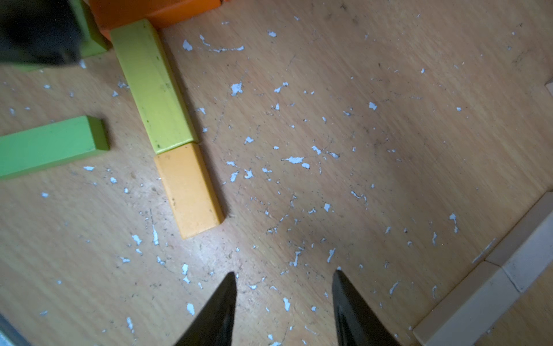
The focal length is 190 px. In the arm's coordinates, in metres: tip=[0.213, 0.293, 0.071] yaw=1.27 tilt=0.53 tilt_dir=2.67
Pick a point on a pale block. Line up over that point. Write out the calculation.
Pale block: pixel (484, 294)
Where the gripper would land: (271, 243)
Error right in the picture ≈ 0.175 m
Error up in the picture ≈ -0.039 m
Picture right, in the arm's axes = (cos(yaw), sin(yaw)) = (cos(1.27), sin(1.27)) = (0.296, 0.955)
Picture up, in the arm's axes = (-sin(yaw), cos(yaw)) = (-0.955, 0.296)
Move = error right × picture right + error up × picture up = 0.175 × (0.296, 0.955) + (-0.039) × (-0.955, 0.296) = (0.089, 0.156) m
Goal = tip + move = (0.213, 0.293) + (0.089, 0.156) = (0.302, 0.449) m
Distance to move = √(0.089² + 0.156²) = 0.180 m
Lined up before moving (within 0.02 m)? 0.180 ≥ 0.02, so no
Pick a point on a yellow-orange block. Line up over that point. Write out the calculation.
Yellow-orange block: pixel (181, 166)
Where the gripper would land: (271, 243)
Error right in the picture ≈ -0.067 m
Error up in the picture ≈ 0.056 m
Picture right, in the arm's axes = (cos(yaw), sin(yaw)) = (cos(1.27), sin(1.27)) = (0.296, 0.955)
Picture up, in the arm's axes = (-sin(yaw), cos(yaw)) = (-0.955, 0.296)
Move = error right × picture right + error up × picture up = -0.067 × (0.296, 0.955) + 0.056 × (-0.955, 0.296) = (-0.073, -0.047) m
Goal = tip + move = (0.213, 0.293) + (-0.073, -0.047) = (0.140, 0.246) m
Distance to move = √((-0.073)² + (-0.047)²) = 0.087 m
Lined up before moving (within 0.02 m)? 0.087 ≥ 0.02, so no
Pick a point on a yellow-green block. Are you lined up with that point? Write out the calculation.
Yellow-green block: pixel (135, 39)
Where the gripper would land: (271, 243)
Error right in the picture ≈ -0.103 m
Error up in the picture ≈ 0.142 m
Picture right, in the arm's axes = (cos(yaw), sin(yaw)) = (cos(1.27), sin(1.27)) = (0.296, 0.955)
Picture up, in the arm's axes = (-sin(yaw), cos(yaw)) = (-0.955, 0.296)
Move = error right × picture right + error up × picture up = -0.103 × (0.296, 0.955) + 0.142 × (-0.955, 0.296) = (-0.166, -0.056) m
Goal = tip + move = (0.213, 0.293) + (-0.166, -0.056) = (0.047, 0.237) m
Distance to move = √((-0.166)² + (-0.056)²) = 0.175 m
Lined up (within 0.02 m)? 0.175 ≥ 0.02, so no
